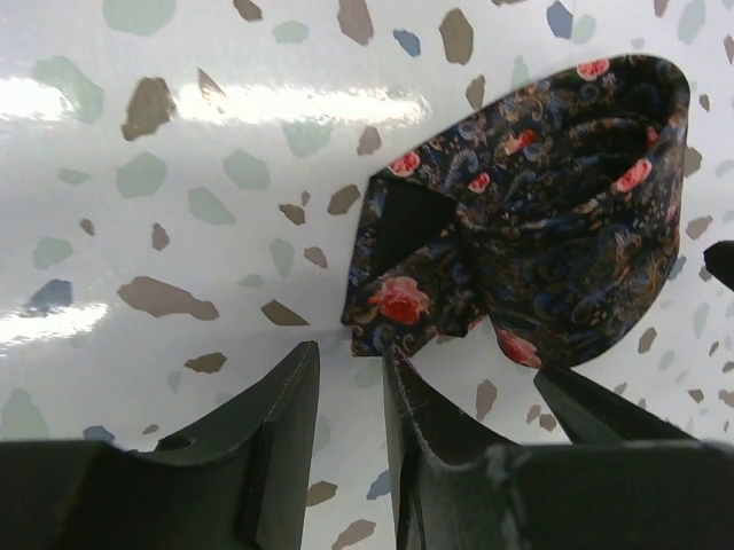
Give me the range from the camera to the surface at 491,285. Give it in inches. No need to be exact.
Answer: 6 inches from the camera.
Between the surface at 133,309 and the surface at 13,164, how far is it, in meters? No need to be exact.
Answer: Approximately 0.05 meters.
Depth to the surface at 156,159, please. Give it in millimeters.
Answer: Roughly 137 millimeters.
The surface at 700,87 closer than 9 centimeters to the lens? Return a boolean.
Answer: false
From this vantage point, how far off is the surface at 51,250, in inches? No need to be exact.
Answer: That's 5 inches.
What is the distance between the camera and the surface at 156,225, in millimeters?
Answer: Maybe 141 millimeters.
